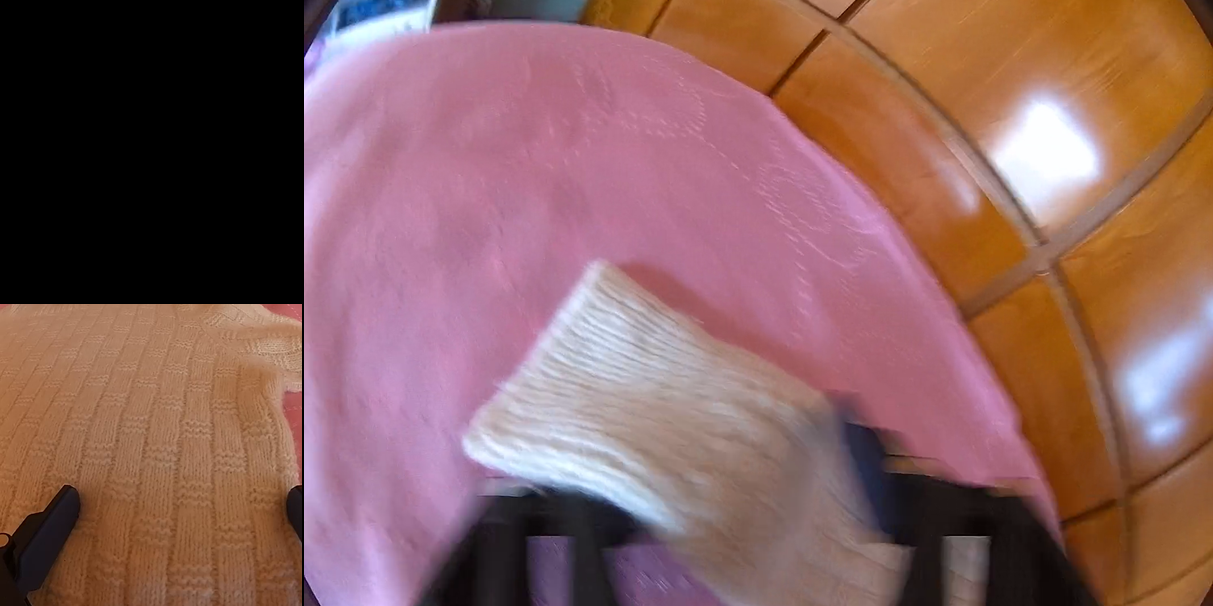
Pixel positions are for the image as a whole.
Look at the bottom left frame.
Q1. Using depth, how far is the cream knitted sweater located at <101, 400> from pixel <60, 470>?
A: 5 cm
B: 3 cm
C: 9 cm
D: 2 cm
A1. A: 5 cm

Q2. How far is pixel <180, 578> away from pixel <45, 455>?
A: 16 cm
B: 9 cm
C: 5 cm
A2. B: 9 cm

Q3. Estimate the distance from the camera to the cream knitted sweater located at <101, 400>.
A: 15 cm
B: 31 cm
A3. A: 15 cm

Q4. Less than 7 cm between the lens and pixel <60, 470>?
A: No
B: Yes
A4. A: No

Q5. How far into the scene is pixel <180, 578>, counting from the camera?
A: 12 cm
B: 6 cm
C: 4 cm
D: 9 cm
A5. D: 9 cm

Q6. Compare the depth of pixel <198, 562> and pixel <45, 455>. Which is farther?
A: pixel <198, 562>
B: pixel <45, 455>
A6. B: pixel <45, 455>

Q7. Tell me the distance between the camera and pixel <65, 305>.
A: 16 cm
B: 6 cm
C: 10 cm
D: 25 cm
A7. D: 25 cm

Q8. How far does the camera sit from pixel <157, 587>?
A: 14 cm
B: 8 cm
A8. B: 8 cm

